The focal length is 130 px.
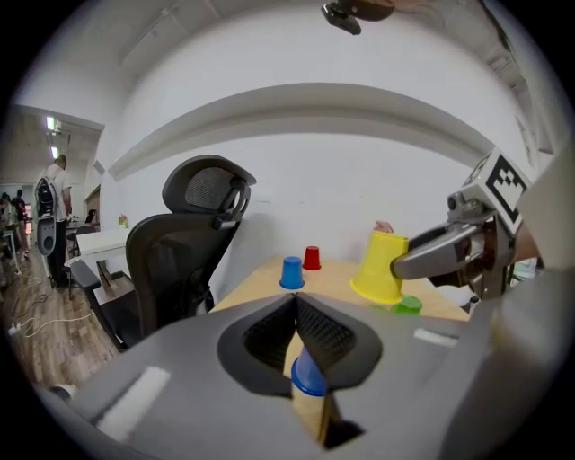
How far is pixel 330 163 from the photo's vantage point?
0.565m

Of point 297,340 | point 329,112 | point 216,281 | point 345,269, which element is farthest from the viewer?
point 216,281

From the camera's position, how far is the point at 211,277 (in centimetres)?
73.4

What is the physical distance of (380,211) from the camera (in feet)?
1.781

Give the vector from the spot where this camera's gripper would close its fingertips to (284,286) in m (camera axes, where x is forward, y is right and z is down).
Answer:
(0.242, -0.022, 0.105)

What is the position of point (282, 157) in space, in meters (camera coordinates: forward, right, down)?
(0.600, -0.034, -0.337)

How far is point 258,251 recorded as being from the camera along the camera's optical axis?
0.662 metres

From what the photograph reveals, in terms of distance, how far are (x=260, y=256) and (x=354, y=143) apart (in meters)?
0.711

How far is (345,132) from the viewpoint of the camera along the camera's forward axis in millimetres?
534

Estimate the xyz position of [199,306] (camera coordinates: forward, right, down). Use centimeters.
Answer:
(45.2, -37.1, 32.6)

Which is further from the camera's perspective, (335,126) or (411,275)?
(335,126)

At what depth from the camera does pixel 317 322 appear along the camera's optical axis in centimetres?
7.2

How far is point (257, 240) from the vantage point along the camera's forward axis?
0.658 meters

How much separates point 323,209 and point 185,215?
512 millimetres

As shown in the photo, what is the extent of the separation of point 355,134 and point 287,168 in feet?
1.204

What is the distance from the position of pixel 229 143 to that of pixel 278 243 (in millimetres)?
613

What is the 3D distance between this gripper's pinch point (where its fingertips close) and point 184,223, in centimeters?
28.2

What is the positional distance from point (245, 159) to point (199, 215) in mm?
467

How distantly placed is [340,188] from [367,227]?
0.709 ft

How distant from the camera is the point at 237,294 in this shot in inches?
12.13

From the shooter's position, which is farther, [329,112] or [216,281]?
[216,281]

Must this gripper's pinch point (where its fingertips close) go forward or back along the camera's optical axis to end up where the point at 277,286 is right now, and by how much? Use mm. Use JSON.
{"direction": "forward", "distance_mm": 248}

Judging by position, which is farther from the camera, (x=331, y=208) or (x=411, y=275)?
(x=331, y=208)

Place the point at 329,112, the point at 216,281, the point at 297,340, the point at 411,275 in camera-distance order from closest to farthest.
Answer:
the point at 411,275 < the point at 297,340 < the point at 329,112 < the point at 216,281

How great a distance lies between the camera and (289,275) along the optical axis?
1.143ft

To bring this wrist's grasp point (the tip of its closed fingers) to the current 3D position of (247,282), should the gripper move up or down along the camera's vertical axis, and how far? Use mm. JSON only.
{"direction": "down", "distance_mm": 104}

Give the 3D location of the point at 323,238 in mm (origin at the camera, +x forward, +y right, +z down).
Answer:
(600, 156, 47)
